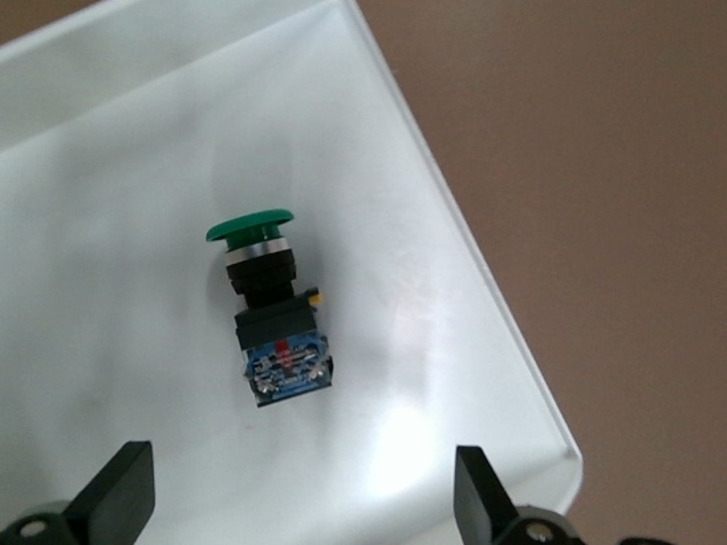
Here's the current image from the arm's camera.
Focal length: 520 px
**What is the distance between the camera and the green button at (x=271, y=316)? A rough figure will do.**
21 cm

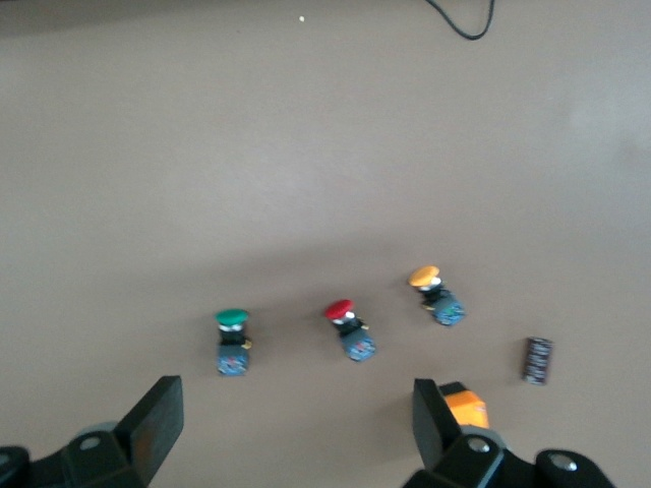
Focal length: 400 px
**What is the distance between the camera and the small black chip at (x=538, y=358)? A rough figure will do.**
55 cm

